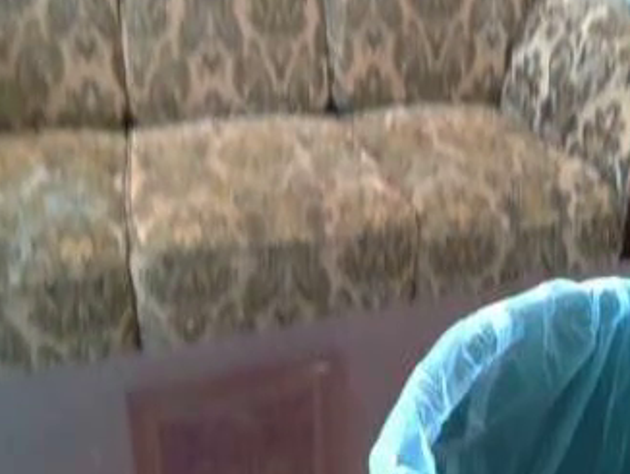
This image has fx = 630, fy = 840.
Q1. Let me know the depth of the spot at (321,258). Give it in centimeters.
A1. roughly 122.5 centimeters

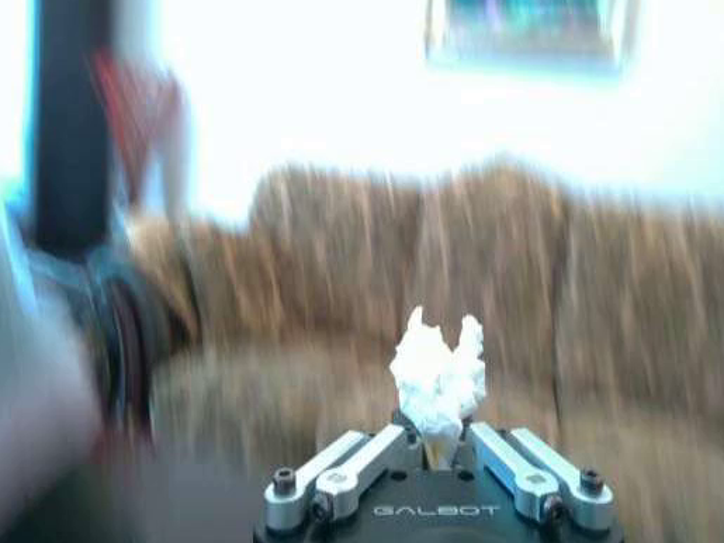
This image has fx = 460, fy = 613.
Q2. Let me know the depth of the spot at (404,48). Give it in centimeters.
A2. roughly 174.1 centimeters

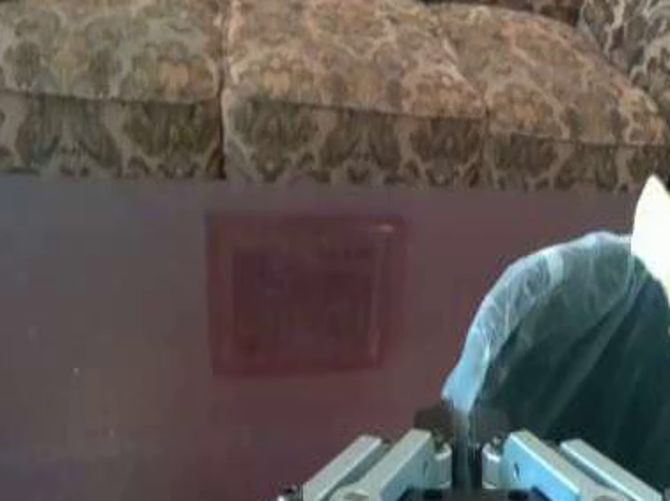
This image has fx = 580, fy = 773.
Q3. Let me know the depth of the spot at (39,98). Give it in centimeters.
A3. roughly 114.1 centimeters

